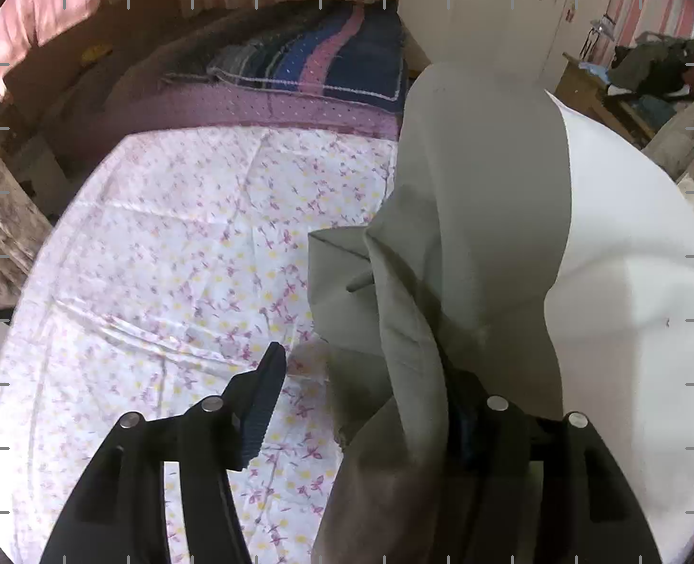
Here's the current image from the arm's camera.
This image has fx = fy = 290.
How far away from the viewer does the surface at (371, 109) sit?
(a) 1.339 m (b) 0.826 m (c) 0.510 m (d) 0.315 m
(b) 0.826 m
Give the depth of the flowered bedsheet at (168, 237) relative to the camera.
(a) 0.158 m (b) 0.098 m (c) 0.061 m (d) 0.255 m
(a) 0.158 m
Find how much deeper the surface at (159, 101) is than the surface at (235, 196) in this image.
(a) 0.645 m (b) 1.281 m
(a) 0.645 m
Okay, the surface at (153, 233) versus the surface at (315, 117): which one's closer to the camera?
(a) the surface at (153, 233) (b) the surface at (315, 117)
(a) the surface at (153, 233)
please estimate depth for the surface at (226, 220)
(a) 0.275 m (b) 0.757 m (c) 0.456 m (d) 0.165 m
(d) 0.165 m
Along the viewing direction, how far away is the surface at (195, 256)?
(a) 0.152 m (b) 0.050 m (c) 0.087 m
(a) 0.152 m
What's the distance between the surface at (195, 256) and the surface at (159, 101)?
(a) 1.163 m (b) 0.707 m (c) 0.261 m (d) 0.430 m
(a) 1.163 m
